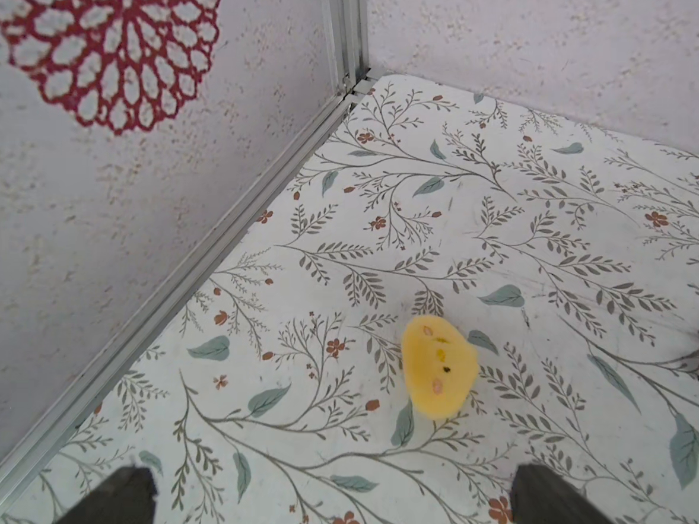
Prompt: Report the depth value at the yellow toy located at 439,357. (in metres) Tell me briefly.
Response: The camera is separated from the yellow toy located at 439,357 by 0.251 metres.

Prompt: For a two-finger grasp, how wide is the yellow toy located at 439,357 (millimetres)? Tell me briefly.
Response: The true width of the yellow toy located at 439,357 is 47 millimetres.

